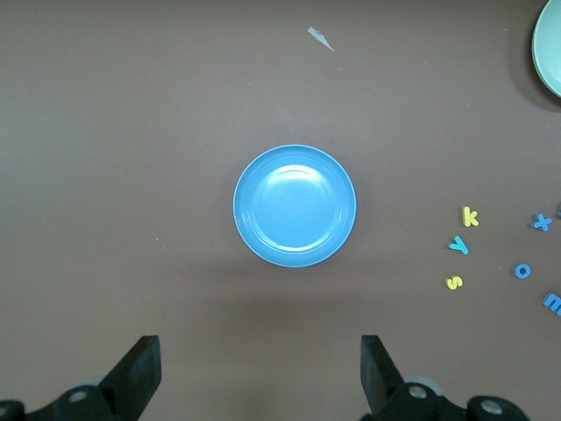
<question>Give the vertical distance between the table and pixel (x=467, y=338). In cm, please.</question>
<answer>0.0cm</answer>
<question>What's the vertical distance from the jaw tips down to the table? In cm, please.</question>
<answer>41.0cm</answer>
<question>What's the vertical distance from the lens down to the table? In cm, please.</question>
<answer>56.8cm</answer>
